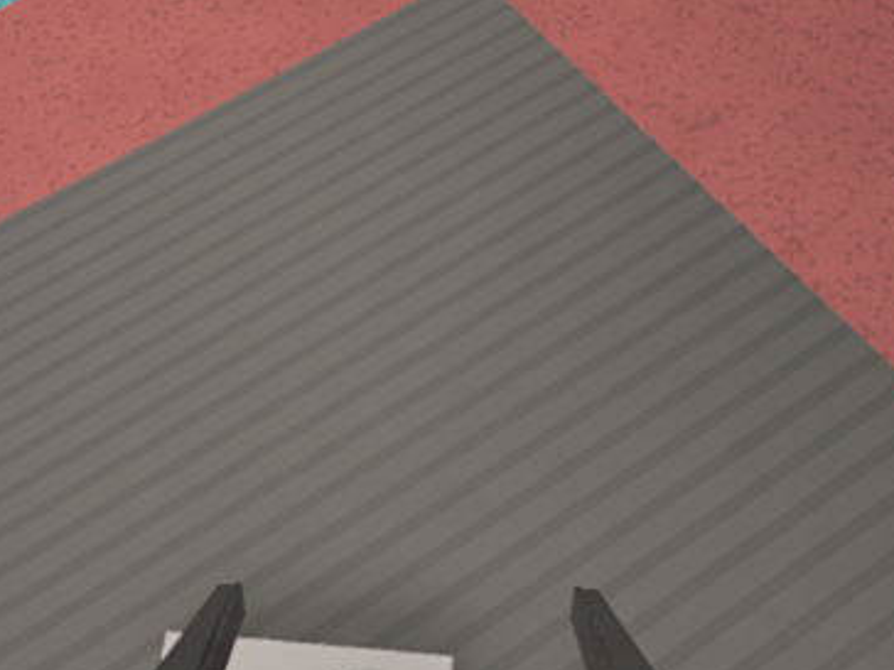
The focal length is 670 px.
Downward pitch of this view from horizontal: 63 degrees
